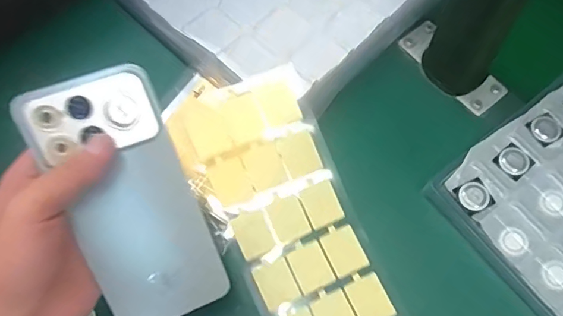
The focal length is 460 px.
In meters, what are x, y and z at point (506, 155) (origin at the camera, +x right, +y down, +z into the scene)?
(0.185, -0.002, 0.370)

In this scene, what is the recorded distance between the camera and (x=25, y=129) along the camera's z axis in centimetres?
26.5

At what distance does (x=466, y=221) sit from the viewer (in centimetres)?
35.0

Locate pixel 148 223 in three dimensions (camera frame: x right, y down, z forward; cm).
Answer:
(-8.4, 4.2, 29.4)

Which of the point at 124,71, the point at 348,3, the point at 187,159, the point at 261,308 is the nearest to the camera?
the point at 124,71

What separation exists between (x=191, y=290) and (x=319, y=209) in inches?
4.49

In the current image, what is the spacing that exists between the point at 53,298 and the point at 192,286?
8.5 centimetres

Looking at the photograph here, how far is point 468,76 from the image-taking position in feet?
1.25

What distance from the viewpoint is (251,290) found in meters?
0.34

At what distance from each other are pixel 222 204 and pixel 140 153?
3.37 inches

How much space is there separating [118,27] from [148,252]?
25.2 cm

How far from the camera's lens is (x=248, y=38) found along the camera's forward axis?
40.5cm

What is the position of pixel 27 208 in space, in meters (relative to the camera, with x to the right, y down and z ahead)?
(-0.128, 0.027, 0.239)

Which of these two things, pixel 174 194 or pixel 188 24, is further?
pixel 188 24

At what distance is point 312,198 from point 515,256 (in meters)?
0.16

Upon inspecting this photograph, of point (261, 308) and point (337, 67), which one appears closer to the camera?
point (261, 308)

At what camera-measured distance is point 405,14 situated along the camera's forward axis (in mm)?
411

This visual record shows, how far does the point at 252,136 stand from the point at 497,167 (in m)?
0.20

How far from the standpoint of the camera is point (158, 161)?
290 millimetres

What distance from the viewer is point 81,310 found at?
27.0 cm

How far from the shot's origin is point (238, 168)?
35.5cm

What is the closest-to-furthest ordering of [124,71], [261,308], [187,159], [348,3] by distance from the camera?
[124,71], [261,308], [187,159], [348,3]

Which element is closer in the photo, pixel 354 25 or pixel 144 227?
pixel 144 227
